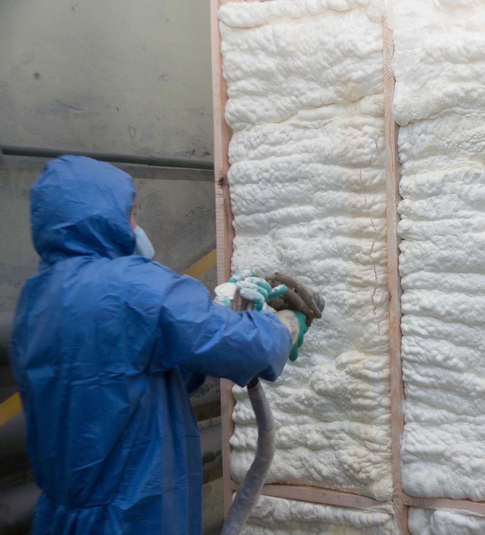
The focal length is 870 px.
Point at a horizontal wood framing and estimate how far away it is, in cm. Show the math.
Position in the image: (316, 495)
Endpoints: (231, 484), (385, 503)
Size in the image = √((385 - 231)² + (503 - 484)²) = 155 px
Actual size ≈ 50.4 cm
Distance from the camera = focal length · actual size / size in the image = 870 · 50.4 / 155 = 282.9 cm
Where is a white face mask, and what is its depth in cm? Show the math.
Position in the image: (142, 244)
Endpoints: (135, 226), (150, 259)
Size in the image = √((150 - 135)² + (259 - 226)²) = 36 px
Actual size ≈ 9.8 cm
Distance from the camera = focal length · actual size / size in the image = 870 · 9.8 / 36 = 236.8 cm
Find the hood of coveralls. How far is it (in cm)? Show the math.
Position in the image: (82, 210)
Endpoints: (32, 221), (134, 197)
Size in the image = √((134 - 32)² + (221 - 197)²) = 105 px
Actual size ≈ 26.4 cm
Distance from the camera = focal length · actual size / size in the image = 870 · 26.4 / 105 = 218.7 cm
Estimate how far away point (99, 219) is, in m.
2.15
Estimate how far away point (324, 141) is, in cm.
274.6
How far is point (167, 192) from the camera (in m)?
3.70
